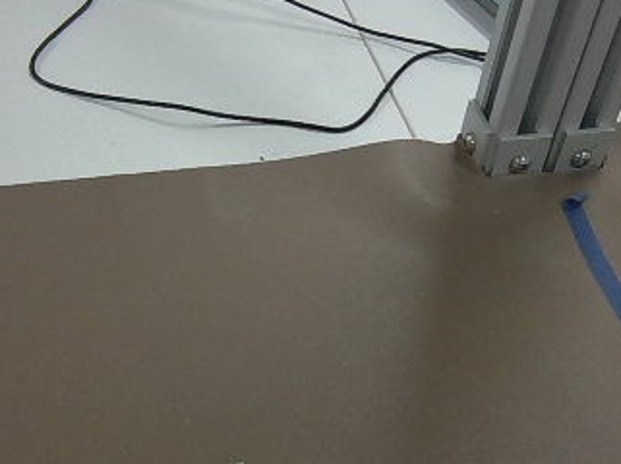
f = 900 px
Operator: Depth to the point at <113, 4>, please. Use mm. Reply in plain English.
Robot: It's about 702mm away.
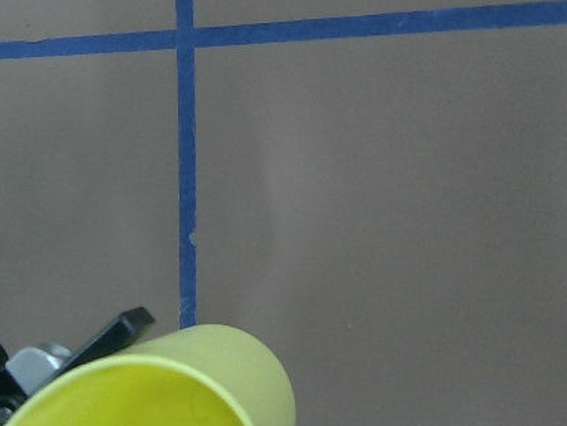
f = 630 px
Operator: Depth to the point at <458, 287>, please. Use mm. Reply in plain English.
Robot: It's about 298mm away.
